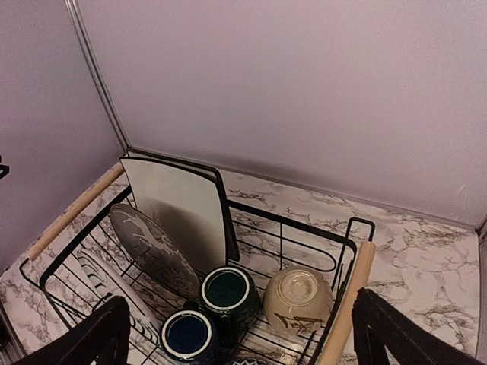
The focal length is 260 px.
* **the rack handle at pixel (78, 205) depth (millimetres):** 408
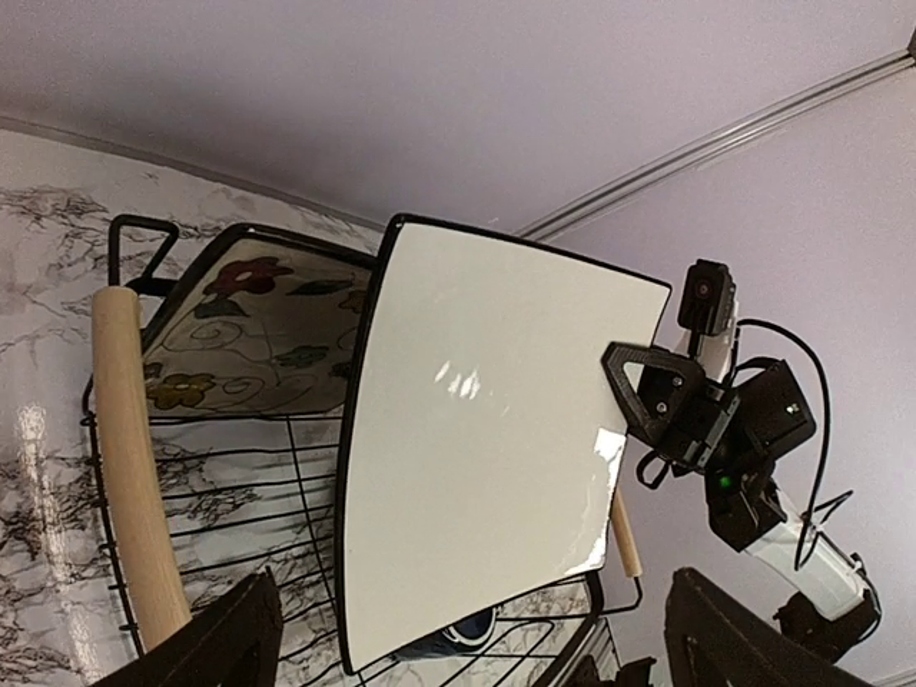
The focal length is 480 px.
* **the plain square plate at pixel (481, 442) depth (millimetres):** 226
